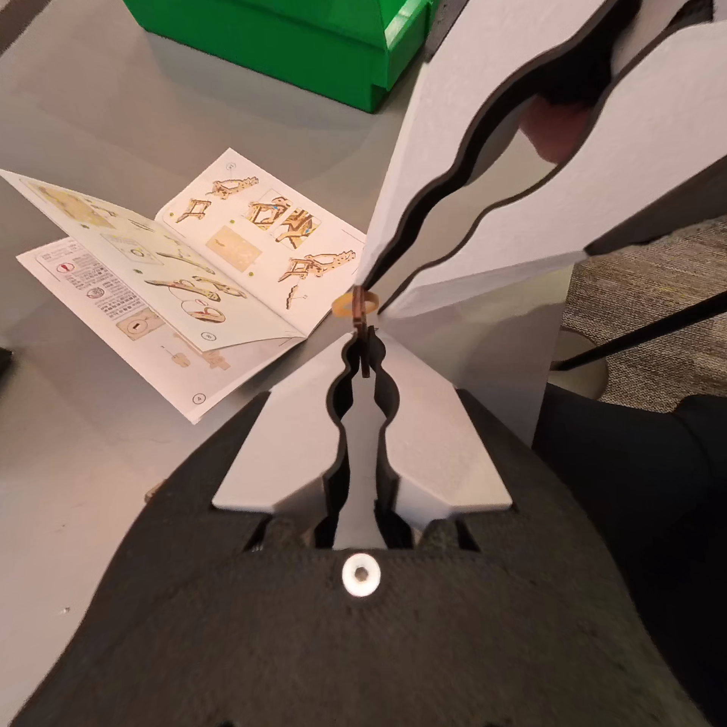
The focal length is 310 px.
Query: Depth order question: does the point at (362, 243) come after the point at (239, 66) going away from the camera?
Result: No.
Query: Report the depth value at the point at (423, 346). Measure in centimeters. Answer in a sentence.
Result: The depth is 20.6 cm.
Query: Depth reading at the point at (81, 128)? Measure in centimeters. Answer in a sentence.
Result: It's about 27.3 cm away.
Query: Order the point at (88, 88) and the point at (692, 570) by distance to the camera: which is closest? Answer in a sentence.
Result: It's the point at (692, 570).
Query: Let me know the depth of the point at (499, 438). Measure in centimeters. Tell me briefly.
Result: Close to 7.9 cm.
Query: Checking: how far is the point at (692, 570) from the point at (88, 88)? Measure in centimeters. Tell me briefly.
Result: Close to 57.0 cm.
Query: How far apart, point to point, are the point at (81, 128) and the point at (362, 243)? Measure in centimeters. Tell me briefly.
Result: About 28.3 cm.
